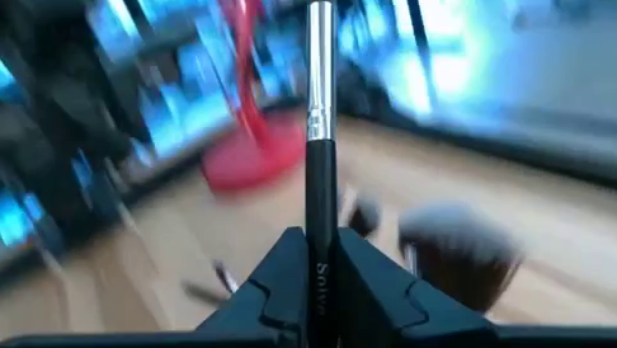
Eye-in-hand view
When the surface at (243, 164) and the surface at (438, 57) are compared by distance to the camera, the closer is the surface at (243, 164).
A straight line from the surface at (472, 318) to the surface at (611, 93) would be 228cm long.
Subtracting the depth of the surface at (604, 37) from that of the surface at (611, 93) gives -44cm.
